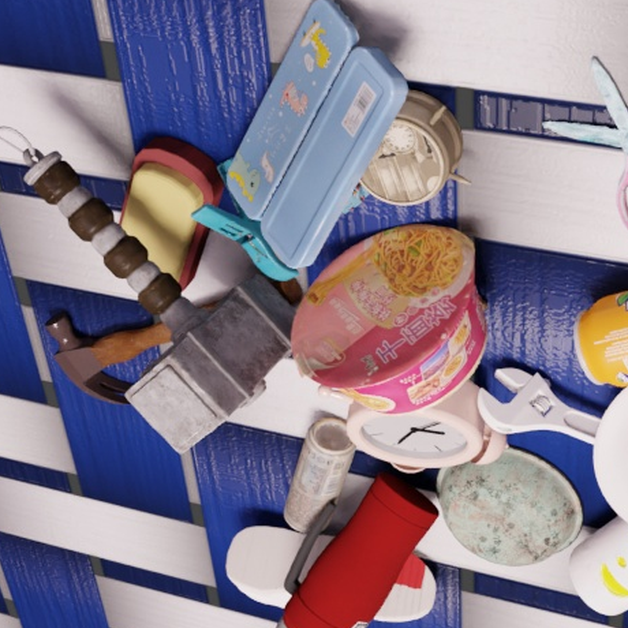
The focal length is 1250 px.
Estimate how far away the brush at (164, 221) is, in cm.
119.4
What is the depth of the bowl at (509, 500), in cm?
127.6
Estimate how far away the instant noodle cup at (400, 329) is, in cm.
109.9
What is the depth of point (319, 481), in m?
1.297
